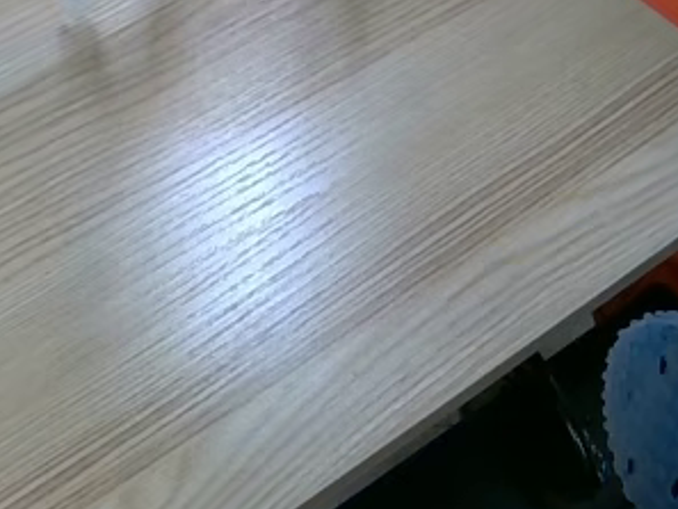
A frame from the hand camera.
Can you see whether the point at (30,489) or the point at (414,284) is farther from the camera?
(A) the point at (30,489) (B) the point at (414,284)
(B)
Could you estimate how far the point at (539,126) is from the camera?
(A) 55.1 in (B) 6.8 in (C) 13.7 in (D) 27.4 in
(C)
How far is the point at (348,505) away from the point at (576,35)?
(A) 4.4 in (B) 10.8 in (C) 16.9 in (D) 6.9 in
(B)
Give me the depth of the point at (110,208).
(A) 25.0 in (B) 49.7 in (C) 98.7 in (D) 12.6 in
(D)
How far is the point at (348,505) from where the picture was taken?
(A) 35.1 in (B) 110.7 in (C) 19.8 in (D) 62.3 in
(C)
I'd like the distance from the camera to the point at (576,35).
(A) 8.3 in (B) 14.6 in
(B)
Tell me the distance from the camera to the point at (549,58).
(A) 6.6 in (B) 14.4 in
(B)
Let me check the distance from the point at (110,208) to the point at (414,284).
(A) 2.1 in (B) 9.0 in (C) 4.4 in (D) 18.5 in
(C)
